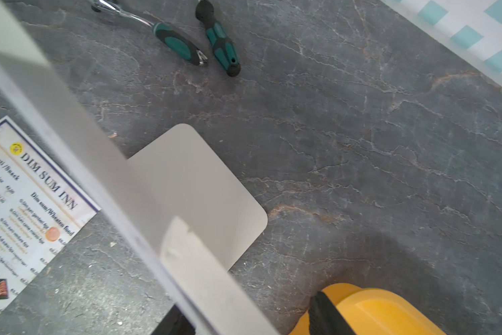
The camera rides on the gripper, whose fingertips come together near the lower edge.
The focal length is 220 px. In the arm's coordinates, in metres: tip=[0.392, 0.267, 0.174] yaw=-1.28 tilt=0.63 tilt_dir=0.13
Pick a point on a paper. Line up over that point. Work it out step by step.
Paper: pixel (13, 209)
Spot straight below the gripper: (236, 256)
Offset right in the picture ~ -0.239 m
Offset up in the picture ~ 0.046 m
Picture right, in the arm's axes = (cos(yaw), sin(yaw)) = (cos(-1.28), sin(-1.28)) = (0.287, -0.958)
Picture up, in the arm's axes = (-sin(yaw), cos(yaw)) = (0.958, 0.287)
Move = offset right * picture right + offset up * picture up = -0.239 * (0.287, -0.958) + 0.046 * (0.958, 0.287) = (-0.025, 0.242) m
Goal = tip + move = (0.392, 0.267) + (-0.025, 0.242) = (0.367, 0.509) m
Distance to move = sqrt((-0.025)**2 + 0.242**2) = 0.243 m
Already lined up (within 0.02 m)? 0.243 >= 0.02, so no
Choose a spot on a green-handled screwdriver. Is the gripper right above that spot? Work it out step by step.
Green-handled screwdriver: pixel (223, 46)
Spot straight below the gripper: (236, 256)
Offset right in the picture ~ -0.020 m
Offset up in the picture ~ 0.221 m
Picture right, in the arm's axes = (cos(yaw), sin(yaw)) = (cos(-1.28), sin(-1.28)) = (0.287, -0.958)
Picture up, in the arm's axes = (-sin(yaw), cos(yaw)) = (0.958, 0.287)
Move = offset right * picture right + offset up * picture up = -0.020 * (0.287, -0.958) + 0.221 * (0.958, 0.287) = (0.206, 0.083) m
Goal = tip + move = (0.392, 0.267) + (0.206, 0.083) = (0.598, 0.350) m
Distance to move = sqrt(0.206**2 + 0.083**2) = 0.222 m
Lined up (within 0.02 m)? 0.222 >= 0.02, so no
